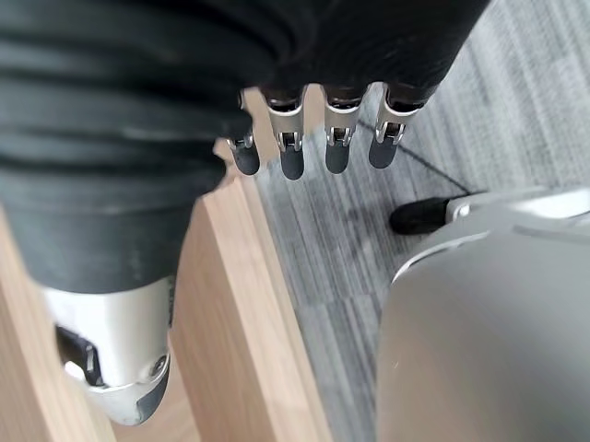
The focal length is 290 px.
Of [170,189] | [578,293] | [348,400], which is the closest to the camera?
[170,189]

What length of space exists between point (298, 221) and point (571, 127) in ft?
1.672

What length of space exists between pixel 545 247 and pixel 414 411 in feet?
0.295

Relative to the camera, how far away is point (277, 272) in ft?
2.272

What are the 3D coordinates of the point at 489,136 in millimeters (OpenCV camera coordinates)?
(373, -177, 521)

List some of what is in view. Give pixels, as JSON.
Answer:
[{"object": "grey striped carpet floor", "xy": [369, 249]}]

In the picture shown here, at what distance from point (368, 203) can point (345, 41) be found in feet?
1.916

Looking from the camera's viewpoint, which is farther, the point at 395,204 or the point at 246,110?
the point at 395,204

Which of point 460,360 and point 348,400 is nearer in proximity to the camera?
point 460,360

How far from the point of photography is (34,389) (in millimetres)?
328

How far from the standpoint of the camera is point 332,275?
668mm

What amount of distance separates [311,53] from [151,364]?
0.268 feet

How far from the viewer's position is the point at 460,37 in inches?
2.79

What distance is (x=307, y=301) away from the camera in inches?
27.55

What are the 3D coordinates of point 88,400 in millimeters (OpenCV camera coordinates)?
(-198, 169, 300)

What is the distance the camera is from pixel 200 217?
0.689 meters

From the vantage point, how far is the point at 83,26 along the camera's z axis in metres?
0.035

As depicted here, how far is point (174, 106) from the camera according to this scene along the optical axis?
0.046 m
